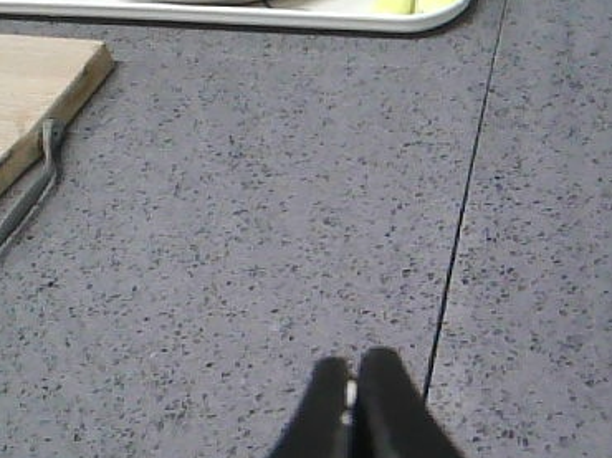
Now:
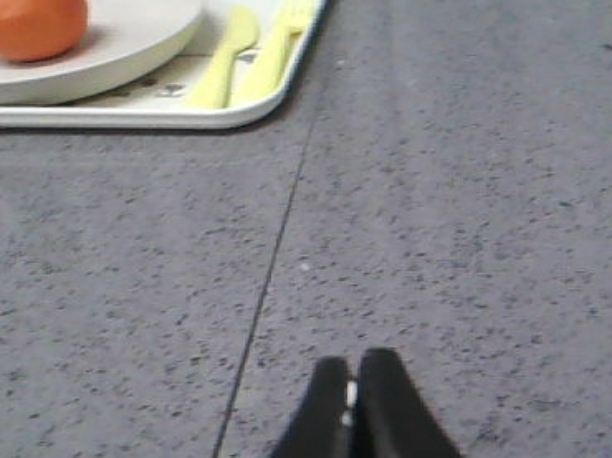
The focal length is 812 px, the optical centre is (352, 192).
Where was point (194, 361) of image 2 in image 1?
[405, 273]
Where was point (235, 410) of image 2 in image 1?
[445, 323]
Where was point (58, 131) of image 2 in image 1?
[257, 28]
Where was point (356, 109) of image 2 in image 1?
[544, 14]
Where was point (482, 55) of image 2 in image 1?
out of view
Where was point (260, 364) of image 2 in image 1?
[464, 281]
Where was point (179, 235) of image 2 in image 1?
[380, 146]
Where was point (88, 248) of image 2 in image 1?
[299, 154]
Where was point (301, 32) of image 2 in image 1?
out of view
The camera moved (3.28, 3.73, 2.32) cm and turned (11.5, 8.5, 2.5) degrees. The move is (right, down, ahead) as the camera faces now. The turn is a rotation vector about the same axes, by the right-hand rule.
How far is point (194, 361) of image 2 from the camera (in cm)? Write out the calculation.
Match in image 1: (405, 273)
Lens distortion: small
Without the rotation = (405, 273) rotated by (-11.5, -8.5, -2.5) degrees = (291, 444)
Shift in x = 291 - 194 = 97 px
Pixels from centre = 291 - 352 = -61 px
Depth = (focal length * move right - pixels from centre * move ahead) / shift = (812 * 3.28 - (-61) * 2.32) / 97 = (2663.36 - (-141.52)) / 97 = 2804.88 / 97 = 28.9 cm
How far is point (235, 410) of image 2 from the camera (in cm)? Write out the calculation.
Match in image 1: (445, 323)
Lens distortion: small
Without the rotation = (445, 323) rotated by (-11.5, -8.5, -2.5) degrees = (335, 495)
Shift in x = 335 - 235 = 100 px
Pixels from centre = 335 - 352 = -17 px
Depth = (focal length * move right - pixels from centre * move ahead) / shift = (812 * 3.28 - (-17) * 2.32) / 100 = (2663.36 - (-39.44)) / 100 = 2702.8 / 100 = 27.0 cm
